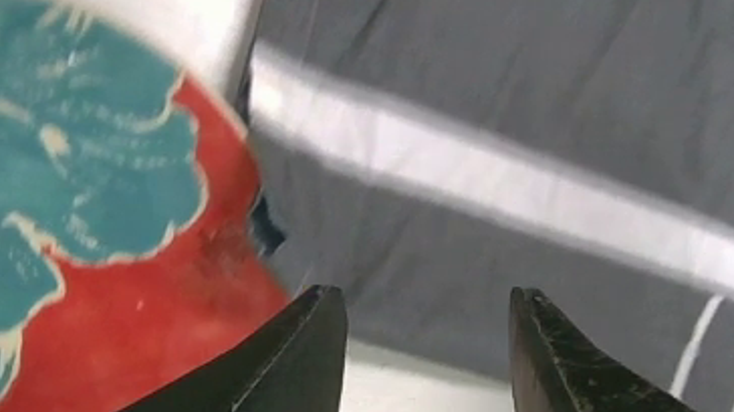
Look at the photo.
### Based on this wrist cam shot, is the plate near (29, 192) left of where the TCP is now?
yes

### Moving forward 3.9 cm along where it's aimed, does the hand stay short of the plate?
yes

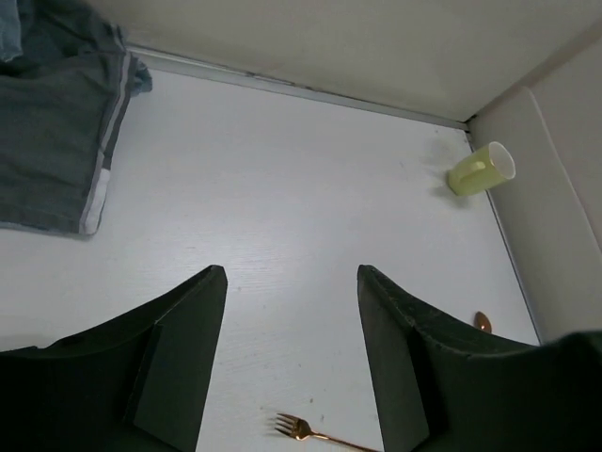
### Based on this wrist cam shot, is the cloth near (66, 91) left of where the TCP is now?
yes

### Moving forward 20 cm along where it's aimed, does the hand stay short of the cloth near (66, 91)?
yes

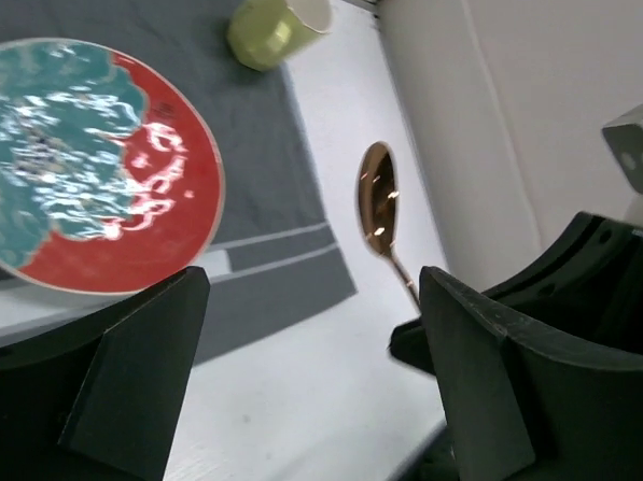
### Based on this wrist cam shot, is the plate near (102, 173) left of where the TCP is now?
yes

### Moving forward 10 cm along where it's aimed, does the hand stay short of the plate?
yes

